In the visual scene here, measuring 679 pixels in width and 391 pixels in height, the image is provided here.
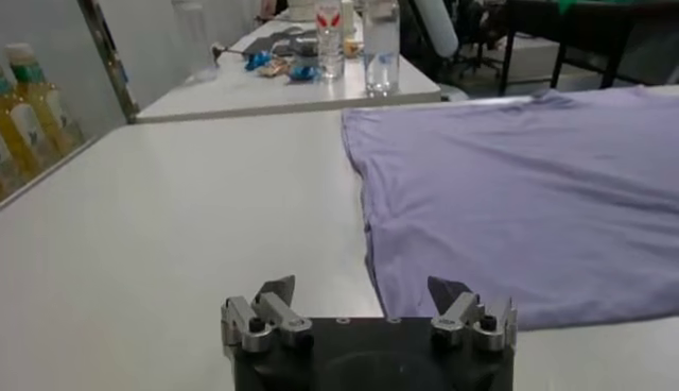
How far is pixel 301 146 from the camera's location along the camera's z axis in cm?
48.5

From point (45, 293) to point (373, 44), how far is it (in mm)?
572

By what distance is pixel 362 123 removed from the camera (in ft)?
1.711

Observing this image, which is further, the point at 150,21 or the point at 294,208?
the point at 150,21

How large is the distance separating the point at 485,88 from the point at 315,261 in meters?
3.408

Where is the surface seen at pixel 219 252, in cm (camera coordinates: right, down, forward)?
(-10.7, 4.6, 30.2)

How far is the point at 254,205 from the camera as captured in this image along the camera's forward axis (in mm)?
363

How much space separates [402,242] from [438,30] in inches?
81.43

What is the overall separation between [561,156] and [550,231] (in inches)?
6.18

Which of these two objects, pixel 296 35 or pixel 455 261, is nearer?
pixel 455 261

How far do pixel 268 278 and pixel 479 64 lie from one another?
3.932 m

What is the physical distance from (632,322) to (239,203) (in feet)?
1.114

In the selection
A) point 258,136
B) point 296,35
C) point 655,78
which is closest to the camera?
point 258,136

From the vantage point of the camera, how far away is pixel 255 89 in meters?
0.757

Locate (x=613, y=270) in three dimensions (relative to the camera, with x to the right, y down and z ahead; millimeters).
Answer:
(201, 53, 256)

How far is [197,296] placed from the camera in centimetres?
26.0

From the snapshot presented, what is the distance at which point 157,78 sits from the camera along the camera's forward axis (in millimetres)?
2172

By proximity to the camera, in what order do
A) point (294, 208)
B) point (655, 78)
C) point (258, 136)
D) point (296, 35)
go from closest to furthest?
point (294, 208) < point (258, 136) < point (296, 35) < point (655, 78)

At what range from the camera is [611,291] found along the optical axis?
0.241 meters

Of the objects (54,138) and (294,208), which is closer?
(294,208)

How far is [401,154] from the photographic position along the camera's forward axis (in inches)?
17.17

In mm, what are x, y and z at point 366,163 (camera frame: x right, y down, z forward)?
(29, -43, 418)

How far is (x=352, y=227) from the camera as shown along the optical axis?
1.056 feet
